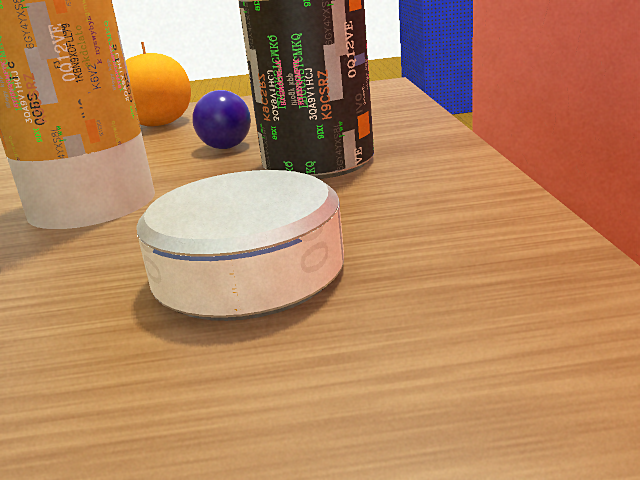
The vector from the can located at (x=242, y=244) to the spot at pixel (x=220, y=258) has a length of 0.9 cm.
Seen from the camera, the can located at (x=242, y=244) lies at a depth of 22.4 cm.
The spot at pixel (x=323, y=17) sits 33.9 cm from the camera.
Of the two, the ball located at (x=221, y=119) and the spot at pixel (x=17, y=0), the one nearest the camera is the spot at pixel (x=17, y=0).
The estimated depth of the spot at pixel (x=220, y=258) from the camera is 22.4 cm.
